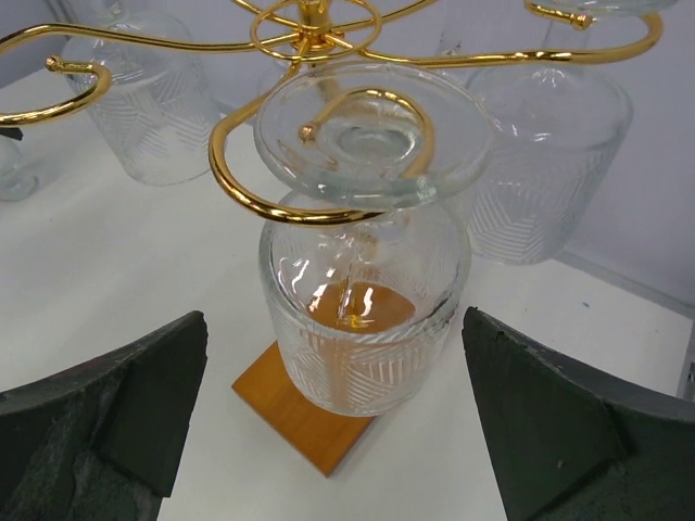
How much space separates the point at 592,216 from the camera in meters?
0.470

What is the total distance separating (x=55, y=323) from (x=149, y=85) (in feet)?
1.206

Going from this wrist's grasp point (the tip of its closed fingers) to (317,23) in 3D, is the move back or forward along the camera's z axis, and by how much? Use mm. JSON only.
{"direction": "forward", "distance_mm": 29}

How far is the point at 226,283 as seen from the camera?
490 millimetres

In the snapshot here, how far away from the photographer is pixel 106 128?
0.757 feet

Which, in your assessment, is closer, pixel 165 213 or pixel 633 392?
pixel 633 392

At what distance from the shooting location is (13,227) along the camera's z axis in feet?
1.814

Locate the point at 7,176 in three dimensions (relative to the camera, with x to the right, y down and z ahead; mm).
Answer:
(-488, -126, 603)

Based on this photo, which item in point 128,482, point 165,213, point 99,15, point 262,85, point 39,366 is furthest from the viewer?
point 99,15

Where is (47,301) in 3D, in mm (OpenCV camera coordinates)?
(-344, 43, 483)

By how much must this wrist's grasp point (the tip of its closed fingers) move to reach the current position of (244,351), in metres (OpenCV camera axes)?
(-0.102, 0.070, 0.289)

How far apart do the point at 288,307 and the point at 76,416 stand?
6.3cm

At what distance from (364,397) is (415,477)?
0.823 ft

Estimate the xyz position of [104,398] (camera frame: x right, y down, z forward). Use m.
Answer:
(-0.048, 0.027, 0.084)

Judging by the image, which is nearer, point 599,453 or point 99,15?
point 599,453

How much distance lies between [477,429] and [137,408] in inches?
13.89

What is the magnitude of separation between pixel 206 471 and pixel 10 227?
17.11 inches

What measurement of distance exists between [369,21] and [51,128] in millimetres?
706

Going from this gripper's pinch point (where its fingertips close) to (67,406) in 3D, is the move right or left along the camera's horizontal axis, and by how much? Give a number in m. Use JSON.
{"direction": "left", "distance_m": 0.045}

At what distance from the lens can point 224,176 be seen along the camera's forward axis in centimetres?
10.2

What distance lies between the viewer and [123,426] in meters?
0.091

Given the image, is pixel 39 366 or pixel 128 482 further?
pixel 39 366

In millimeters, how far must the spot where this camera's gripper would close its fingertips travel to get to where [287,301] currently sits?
27

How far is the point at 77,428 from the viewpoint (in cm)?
7.5

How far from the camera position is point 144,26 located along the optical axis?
71.0 centimetres

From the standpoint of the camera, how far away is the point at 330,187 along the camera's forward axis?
0.302 feet

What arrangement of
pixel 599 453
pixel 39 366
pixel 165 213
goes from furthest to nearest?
pixel 165 213, pixel 39 366, pixel 599 453
